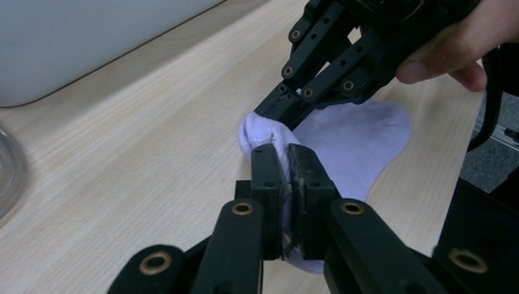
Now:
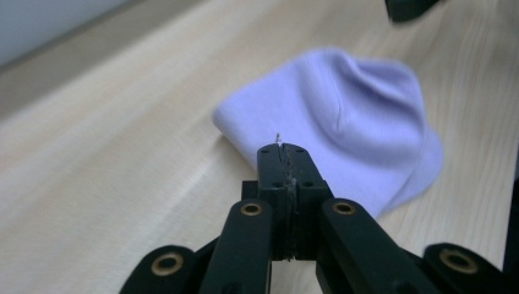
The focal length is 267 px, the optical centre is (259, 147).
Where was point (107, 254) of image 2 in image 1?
[175, 185]
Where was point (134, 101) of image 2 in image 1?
[187, 91]
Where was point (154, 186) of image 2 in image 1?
[204, 147]
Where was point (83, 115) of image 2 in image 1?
[154, 100]
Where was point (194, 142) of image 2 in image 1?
[229, 120]
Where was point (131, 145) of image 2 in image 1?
[187, 120]
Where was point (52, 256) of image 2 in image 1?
[141, 184]
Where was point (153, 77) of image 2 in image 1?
[200, 76]
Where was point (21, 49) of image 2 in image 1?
[114, 55]
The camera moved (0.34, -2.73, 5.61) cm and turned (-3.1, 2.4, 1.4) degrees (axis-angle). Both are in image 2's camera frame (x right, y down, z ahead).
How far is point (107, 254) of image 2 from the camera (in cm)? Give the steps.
In image 1: (175, 185)
Lens distortion: small
Without the rotation = (175, 185) rotated by (3.1, -2.4, -1.4) degrees = (164, 173)
Disparity in y = 173 - 254 = -81 px
Pixels from centre = 173 - 147 = 26 px
Depth = (focal length · move down - pixels from centre · move ahead) / disparity = (267 · (-2.73) - 26 · 5.61) / (-81) = (-728.91 - 145.86) / (-81) = -874.77 / (-81) = 10.8 cm
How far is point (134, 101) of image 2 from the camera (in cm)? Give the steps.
In image 1: (187, 91)
Lens distortion: small
Without the rotation = (187, 91) rotated by (3.1, -2.4, -1.4) degrees = (172, 77)
Disparity in x = 172 - 134 = 38 px
Pixels from centre = 172 - 259 = -87 px
Depth = (focal length · move right - pixels from centre · move ahead) / disparity = (267 · 0.34 - (-87) · 5.61) / 38 = (90.78 - (-488.07)) / 38 = 578.85 / 38 = 15.2 cm
